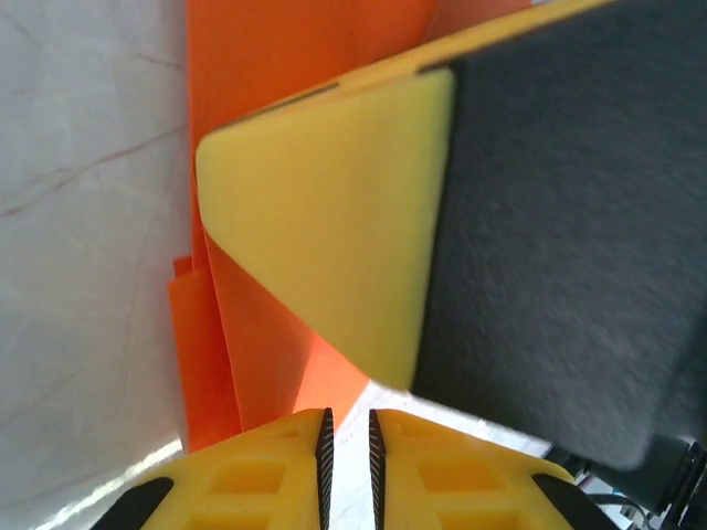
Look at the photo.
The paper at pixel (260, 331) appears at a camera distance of 9.2 cm.
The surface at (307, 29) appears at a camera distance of 7.4 cm.
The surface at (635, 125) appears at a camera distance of 3.5 cm.
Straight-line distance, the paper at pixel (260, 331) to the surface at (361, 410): 5.3 cm.
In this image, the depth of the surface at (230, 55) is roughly 6.7 cm.
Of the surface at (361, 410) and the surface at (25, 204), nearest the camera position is the surface at (25, 204).
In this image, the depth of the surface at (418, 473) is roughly 6.3 cm.
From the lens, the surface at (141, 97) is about 6.2 cm away.
